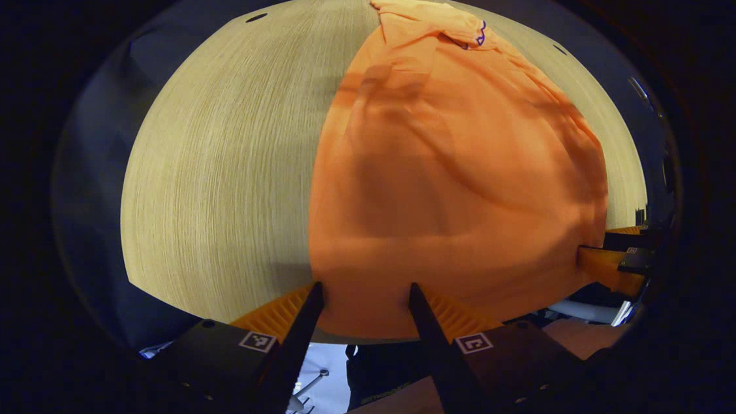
**Question:** From the camera, how far is the wooden table at 222,172?
**Answer:** 0.153 m

**Question:** the depth at the spot at 311,132?
**Answer:** 0.157 m

**Question:** What's the z-distance of the spot at 191,253 from the camera?
**Answer:** 0.143 m

**Question:** ok so the spot at 297,341 and the orange shirt at 457,172, which one is further away from the camera in this shot
**Answer:** The orange shirt at 457,172

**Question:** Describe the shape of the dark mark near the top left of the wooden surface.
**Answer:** It looks like a thin, flattened oval.

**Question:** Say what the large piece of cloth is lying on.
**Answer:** The cloth is lying on a light wooden table.

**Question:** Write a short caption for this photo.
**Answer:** Grippers handling orange fabric

